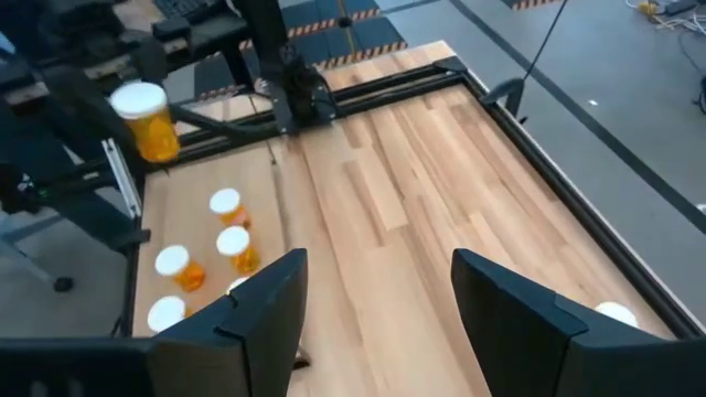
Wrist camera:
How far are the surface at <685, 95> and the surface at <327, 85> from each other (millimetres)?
2153 millimetres
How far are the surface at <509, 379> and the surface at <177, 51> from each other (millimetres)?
440 millimetres
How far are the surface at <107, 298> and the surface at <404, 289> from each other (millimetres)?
1491 millimetres
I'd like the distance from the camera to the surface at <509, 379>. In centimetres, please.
7.6 centimetres
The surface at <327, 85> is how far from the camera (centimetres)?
77.9 centimetres
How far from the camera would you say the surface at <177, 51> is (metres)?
0.394 metres
